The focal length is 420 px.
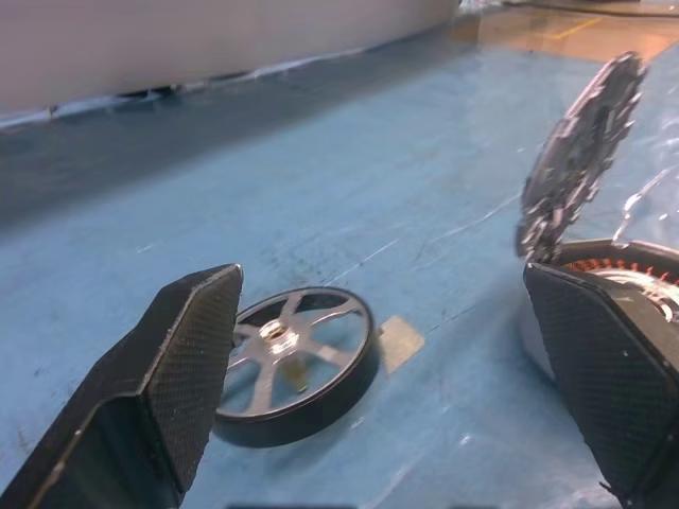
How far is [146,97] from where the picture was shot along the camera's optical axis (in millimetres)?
590

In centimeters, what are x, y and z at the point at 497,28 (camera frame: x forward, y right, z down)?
(85.6, 32.5, -47.3)

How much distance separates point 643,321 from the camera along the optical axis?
68 millimetres

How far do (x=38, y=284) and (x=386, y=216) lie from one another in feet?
0.79

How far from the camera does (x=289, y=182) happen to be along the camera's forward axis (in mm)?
353

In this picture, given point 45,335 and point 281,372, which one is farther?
point 45,335

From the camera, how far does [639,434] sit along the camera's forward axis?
0.07 m

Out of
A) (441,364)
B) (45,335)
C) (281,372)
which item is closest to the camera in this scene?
(281,372)

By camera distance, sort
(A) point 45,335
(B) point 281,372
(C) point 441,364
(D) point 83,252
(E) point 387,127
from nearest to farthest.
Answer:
1. (B) point 281,372
2. (C) point 441,364
3. (A) point 45,335
4. (D) point 83,252
5. (E) point 387,127

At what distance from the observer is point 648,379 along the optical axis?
63mm

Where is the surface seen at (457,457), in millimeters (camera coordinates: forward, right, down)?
(161, 46, 78)

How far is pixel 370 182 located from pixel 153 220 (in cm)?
17.5

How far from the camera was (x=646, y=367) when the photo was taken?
0.207 ft

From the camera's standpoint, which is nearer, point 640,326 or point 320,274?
point 640,326

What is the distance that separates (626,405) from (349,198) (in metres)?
0.27

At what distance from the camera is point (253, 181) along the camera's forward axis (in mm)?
360

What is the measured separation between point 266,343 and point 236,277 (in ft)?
0.28

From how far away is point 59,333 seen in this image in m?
0.24

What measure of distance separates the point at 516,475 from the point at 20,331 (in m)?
0.27

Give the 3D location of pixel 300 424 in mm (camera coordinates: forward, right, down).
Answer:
(147, -14, 59)

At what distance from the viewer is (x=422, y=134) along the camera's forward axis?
1.388 ft

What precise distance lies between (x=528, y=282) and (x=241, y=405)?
0.13 meters

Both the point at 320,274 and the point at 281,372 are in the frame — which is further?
the point at 320,274
